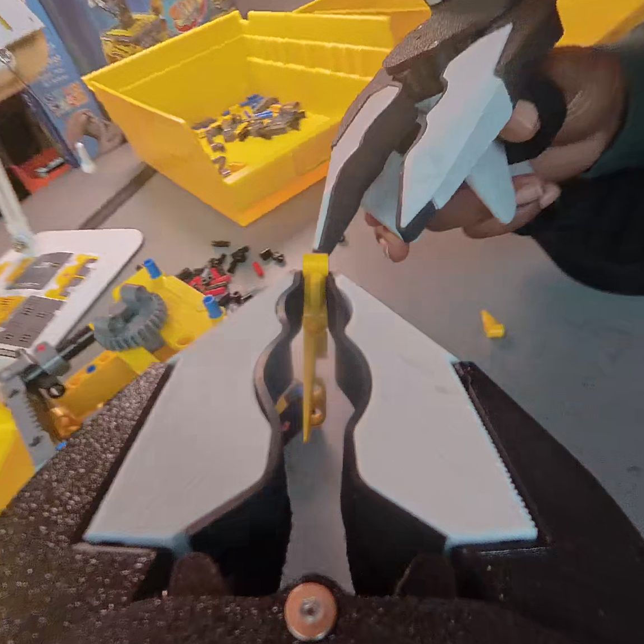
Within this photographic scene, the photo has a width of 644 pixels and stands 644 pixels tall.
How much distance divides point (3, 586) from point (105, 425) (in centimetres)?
2.8

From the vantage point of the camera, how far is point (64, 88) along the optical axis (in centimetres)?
56.1

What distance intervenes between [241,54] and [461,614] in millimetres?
671

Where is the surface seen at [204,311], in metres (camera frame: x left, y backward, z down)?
(0.048, -0.183, -0.004)

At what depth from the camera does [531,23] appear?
0.166 meters

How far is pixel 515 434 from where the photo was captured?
0.262 feet

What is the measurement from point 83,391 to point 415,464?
0.186 metres

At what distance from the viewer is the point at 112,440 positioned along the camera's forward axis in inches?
3.08

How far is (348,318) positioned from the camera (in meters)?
0.114

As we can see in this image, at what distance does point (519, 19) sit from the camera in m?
0.174

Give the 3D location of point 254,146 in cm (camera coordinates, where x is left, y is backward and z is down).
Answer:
(7.6, -51.4, -19.8)

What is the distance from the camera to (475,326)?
0.269 metres

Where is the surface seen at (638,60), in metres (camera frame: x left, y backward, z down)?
(-0.173, -0.248, -0.142)

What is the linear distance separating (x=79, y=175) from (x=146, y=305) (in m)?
0.517

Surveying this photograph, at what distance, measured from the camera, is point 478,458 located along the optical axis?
76 millimetres

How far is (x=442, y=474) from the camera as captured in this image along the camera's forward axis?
7.3 cm
